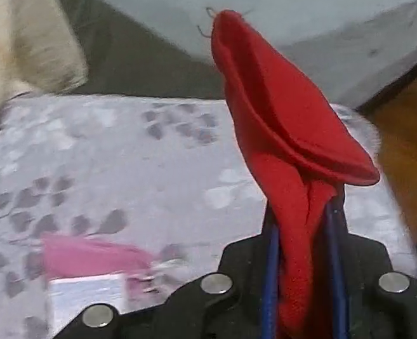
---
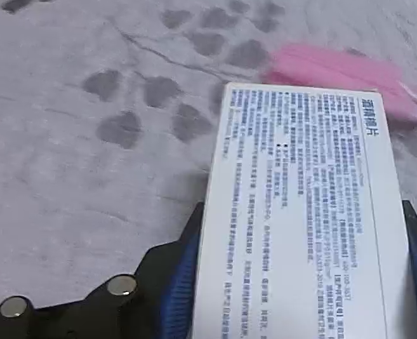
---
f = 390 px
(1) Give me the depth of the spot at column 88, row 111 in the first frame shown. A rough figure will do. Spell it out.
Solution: Four hundred forty-two millimetres.
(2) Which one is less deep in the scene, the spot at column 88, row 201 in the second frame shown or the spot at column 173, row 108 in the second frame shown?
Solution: The spot at column 88, row 201 in the second frame shown.
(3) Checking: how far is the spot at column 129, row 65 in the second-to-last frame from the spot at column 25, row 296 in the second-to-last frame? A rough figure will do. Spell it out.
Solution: Seven hundred twenty-five millimetres.
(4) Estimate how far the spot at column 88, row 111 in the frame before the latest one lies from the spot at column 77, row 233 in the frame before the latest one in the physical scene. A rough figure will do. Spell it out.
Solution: One hundred sixty-seven millimetres.
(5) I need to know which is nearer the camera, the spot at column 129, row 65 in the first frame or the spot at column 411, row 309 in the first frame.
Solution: The spot at column 411, row 309 in the first frame.
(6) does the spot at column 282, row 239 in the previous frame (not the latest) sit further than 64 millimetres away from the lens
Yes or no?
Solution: Yes.
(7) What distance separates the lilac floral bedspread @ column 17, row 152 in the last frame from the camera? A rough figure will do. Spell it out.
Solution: One hundred eighty-nine millimetres.
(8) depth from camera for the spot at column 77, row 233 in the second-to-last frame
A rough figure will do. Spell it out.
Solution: Three hundred twenty-nine millimetres.
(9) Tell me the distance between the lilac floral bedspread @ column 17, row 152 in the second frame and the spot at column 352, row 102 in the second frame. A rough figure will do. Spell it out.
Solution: One hundred sixty-five millimetres.
